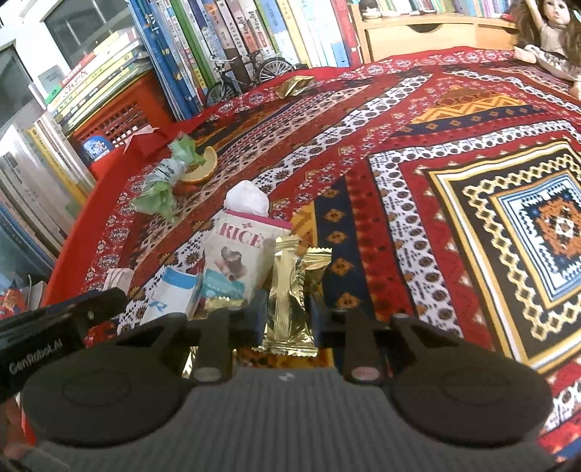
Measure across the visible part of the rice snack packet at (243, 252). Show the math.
True size: about 6.9 cm
Endpoints: (234, 299), (251, 214)
Size in the image = sqrt((251 - 234)^2 + (299 - 214)^2) = 87 px
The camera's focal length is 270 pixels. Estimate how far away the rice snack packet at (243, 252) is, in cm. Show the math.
Depth = focal length * true size / size in the image = 270 * 6.9 / 87 = 21.4 cm
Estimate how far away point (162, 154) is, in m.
0.389
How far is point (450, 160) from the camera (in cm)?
22.0
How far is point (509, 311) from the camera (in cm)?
12.6
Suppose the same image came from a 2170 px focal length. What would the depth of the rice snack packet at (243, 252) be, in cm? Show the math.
Depth = focal length * true size / size in the image = 2170 * 6.9 / 87 = 172.1 cm
